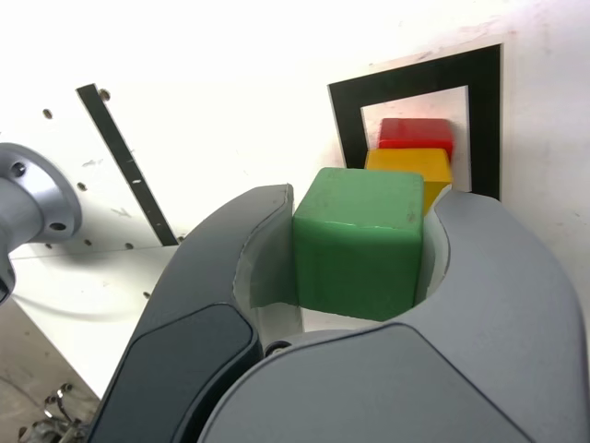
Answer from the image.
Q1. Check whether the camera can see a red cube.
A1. Yes.

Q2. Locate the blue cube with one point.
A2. This image doesn't seem to have a blue cube in it.

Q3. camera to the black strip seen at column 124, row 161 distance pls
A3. Around 11.8 inches.

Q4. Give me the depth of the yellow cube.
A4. Around 7.2 inches.

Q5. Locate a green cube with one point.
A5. column 361, row 242

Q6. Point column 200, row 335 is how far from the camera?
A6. Around 2.7 inches.

